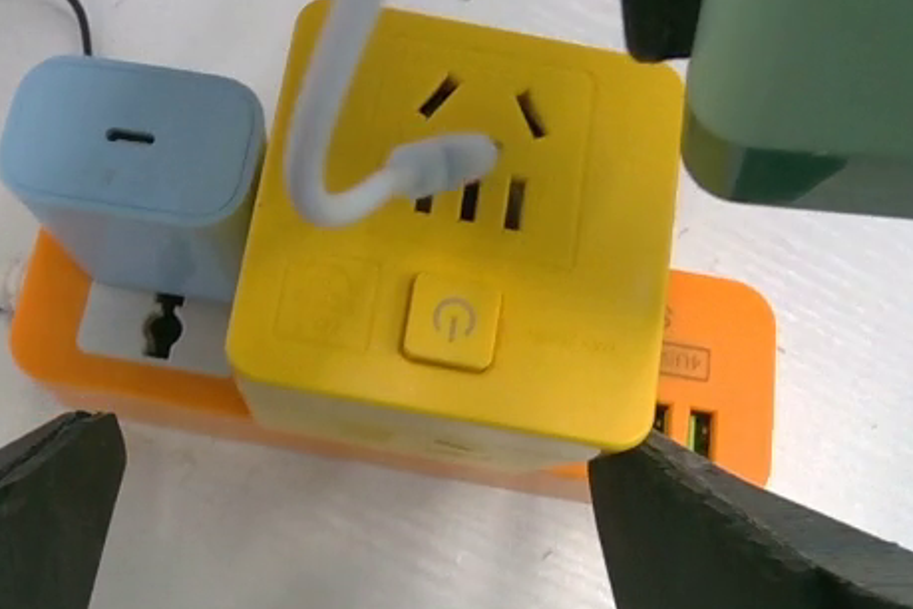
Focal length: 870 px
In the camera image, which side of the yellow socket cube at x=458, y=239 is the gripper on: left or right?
Left
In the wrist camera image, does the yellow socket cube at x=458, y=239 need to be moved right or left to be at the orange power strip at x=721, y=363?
Right
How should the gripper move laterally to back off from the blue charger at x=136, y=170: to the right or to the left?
Right
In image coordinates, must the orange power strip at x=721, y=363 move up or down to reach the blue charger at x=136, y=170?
Up
